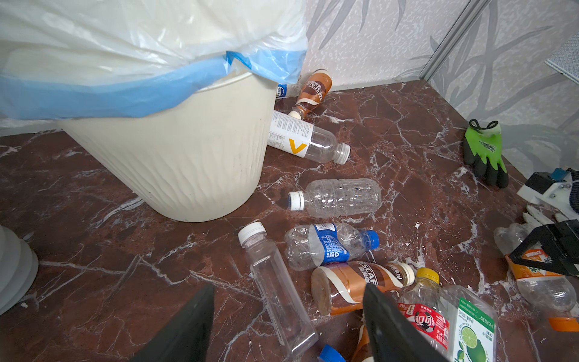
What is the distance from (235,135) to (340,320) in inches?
11.41

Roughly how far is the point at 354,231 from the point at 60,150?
0.537 meters

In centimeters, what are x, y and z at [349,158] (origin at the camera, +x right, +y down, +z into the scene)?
(13.9, -4.6, 46.7)

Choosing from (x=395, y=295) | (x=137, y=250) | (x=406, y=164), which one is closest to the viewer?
(x=137, y=250)

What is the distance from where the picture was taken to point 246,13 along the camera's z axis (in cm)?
12.1

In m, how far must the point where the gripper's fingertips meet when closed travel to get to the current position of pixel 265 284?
0.181

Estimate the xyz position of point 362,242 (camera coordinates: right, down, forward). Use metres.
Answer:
(0.123, 0.097, 0.337)

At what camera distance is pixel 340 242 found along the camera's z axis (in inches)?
12.78

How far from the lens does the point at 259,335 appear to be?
278 millimetres

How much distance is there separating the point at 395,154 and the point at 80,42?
54.1 cm

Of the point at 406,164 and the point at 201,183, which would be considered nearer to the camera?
the point at 201,183

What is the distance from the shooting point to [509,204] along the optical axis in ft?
1.567

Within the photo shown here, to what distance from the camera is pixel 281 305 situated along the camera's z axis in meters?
0.245

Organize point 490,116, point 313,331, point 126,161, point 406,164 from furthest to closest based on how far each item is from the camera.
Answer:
point 490,116 > point 406,164 > point 313,331 > point 126,161

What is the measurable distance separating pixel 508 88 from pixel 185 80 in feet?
2.773

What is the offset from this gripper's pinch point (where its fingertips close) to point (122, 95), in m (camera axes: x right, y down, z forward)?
(-0.094, -0.096, 0.022)

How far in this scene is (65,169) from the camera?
0.346 meters

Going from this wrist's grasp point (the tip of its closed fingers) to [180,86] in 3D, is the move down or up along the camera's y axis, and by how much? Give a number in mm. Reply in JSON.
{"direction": "up", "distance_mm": 105}

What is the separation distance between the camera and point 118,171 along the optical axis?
21.3 centimetres

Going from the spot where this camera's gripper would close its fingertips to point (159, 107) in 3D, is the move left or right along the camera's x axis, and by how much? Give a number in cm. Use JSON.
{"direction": "left", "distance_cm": 8.0}

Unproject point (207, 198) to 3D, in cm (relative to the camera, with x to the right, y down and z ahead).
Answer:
(-11.0, 2.3, 27.4)

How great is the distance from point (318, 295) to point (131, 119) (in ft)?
0.951

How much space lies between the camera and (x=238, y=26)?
0.122m

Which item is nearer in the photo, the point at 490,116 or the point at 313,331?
the point at 313,331

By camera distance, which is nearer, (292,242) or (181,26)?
(181,26)

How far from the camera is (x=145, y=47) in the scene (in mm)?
103

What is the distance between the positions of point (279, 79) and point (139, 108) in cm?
10.5
